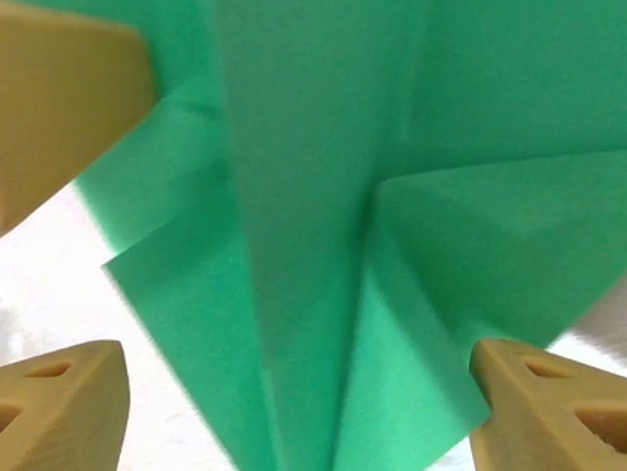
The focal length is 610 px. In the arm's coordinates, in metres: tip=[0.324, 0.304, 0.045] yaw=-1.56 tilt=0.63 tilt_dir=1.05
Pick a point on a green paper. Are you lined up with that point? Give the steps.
Green paper: pixel (448, 19)
Going straight down, the gripper lands at: (348, 326)
Offset right in the image ≈ 0.013 m
Offset up in the image ≈ 0.054 m
Image right, in the arm's axes = (cos(yaw), sin(yaw)) = (cos(-1.56), sin(-1.56)) = (0.011, -1.000)
Image up, in the arm's axes = (-sin(yaw), cos(yaw)) = (1.000, 0.011)
Move = offset right * image right + offset up * image up = 0.013 * (0.011, -1.000) + 0.054 * (1.000, 0.011) = (0.054, -0.012) m
New position = tip + move = (0.324, 0.304) + (0.054, -0.012) = (0.378, 0.292) m
Length of the move = sqrt(0.054^2 + (-0.012)^2) = 0.055 m
Lined up (within 0.02 m)? 0.055 >= 0.02, so no
